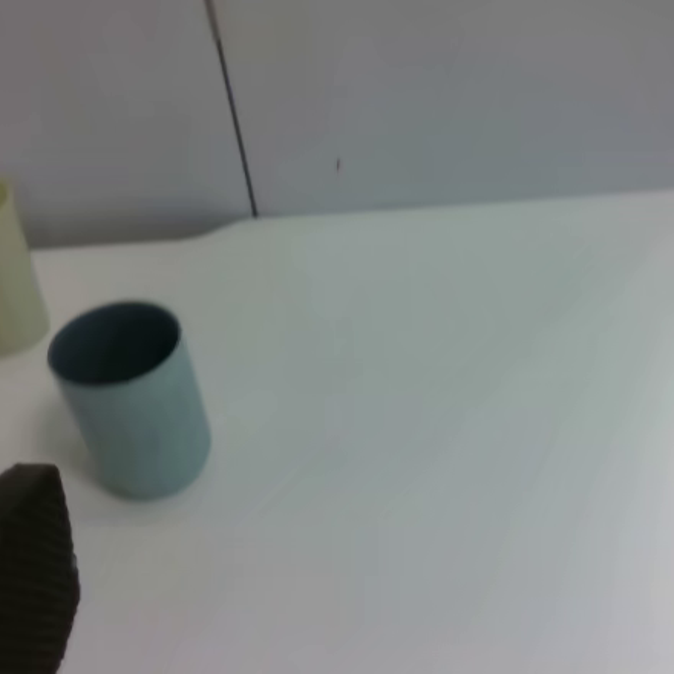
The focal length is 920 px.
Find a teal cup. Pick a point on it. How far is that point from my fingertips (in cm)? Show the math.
Where the fingertips would meet: at (455, 548), depth ~ 12.0 cm
Teal cup: at (118, 359), depth ~ 53.5 cm
Forward = object depth - fingertip depth = 53.5 - 12.0 = 41.5 cm
Right of the fingertips ~ -17.8 cm
Down from the fingertips ~ -0.3 cm
Distance = sqrt(forward**2 + right**2 + down**2) = sqrt(41.5**2 + (-17.8)**2 + (-0.3)**2) = 45.2 cm
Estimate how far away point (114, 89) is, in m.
0.669
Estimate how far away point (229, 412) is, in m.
0.580
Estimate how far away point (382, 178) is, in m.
0.727
